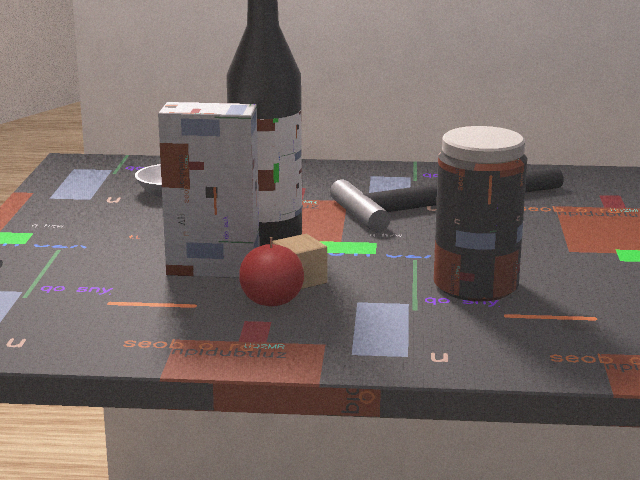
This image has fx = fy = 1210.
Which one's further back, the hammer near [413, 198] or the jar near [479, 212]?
The hammer.

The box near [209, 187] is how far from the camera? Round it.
~47 in.

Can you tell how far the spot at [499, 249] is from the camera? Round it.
~45 in.

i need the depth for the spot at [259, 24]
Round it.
~47 in.

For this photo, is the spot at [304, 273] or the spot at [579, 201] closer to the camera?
The spot at [304, 273].

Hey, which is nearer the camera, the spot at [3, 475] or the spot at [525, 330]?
The spot at [525, 330].

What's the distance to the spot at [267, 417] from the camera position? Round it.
~77 in.

